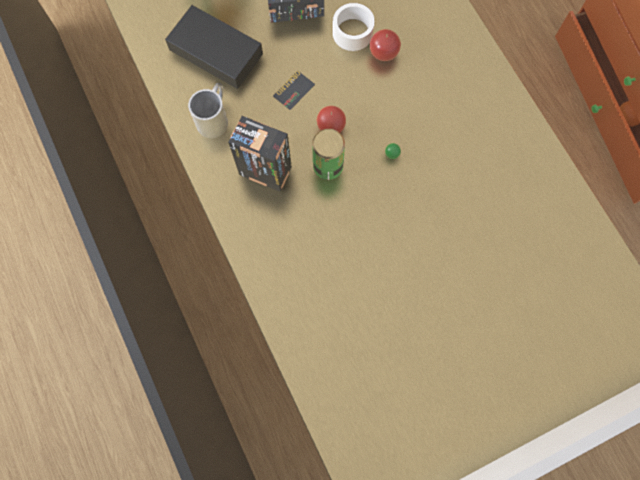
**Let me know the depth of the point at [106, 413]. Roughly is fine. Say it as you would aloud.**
two hundred centimetres

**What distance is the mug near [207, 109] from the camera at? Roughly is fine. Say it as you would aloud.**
one hundred forty-nine centimetres

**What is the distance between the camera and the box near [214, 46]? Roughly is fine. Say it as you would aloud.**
one hundred forty-nine centimetres

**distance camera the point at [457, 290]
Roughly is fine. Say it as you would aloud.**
one hundred thirty-eight centimetres

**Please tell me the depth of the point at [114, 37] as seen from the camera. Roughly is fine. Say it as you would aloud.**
two hundred thirty-five centimetres

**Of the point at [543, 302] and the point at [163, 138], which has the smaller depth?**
the point at [543, 302]

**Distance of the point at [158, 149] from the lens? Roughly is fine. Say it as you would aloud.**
two hundred twenty-four centimetres

